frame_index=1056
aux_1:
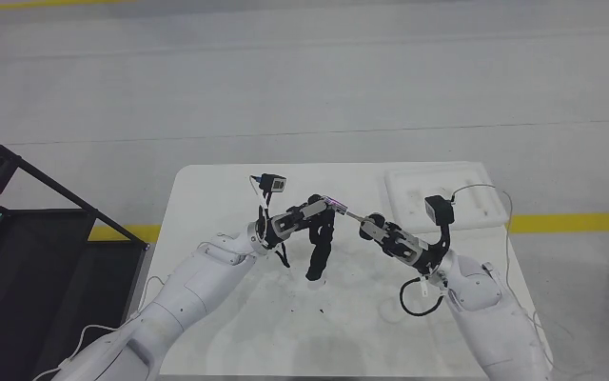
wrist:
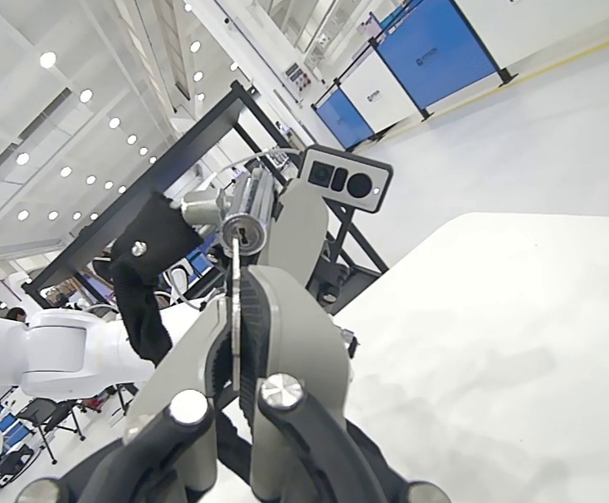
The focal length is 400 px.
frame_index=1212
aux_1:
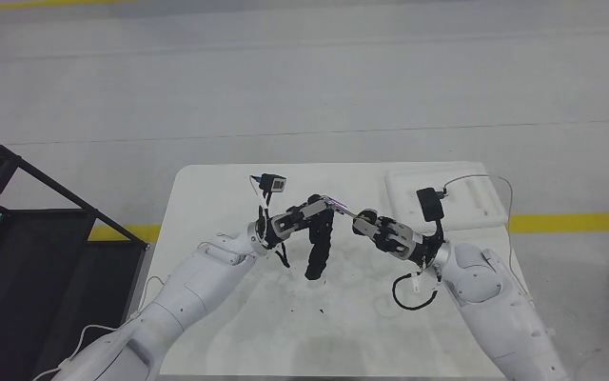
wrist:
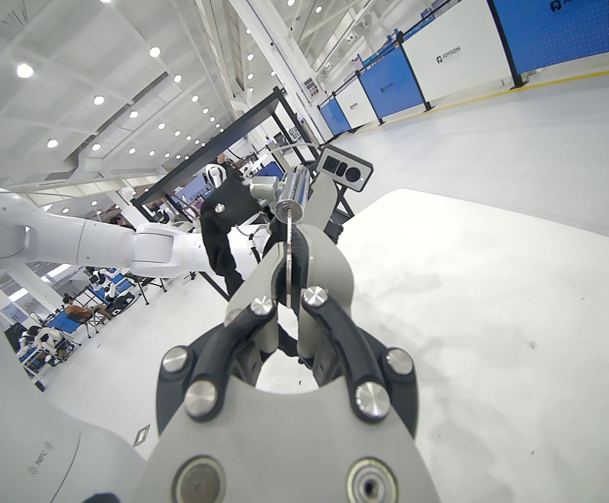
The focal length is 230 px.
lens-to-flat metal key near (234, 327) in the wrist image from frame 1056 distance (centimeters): 11
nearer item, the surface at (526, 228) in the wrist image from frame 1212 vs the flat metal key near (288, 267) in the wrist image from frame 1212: flat metal key near (288, 267) in the wrist image from frame 1212
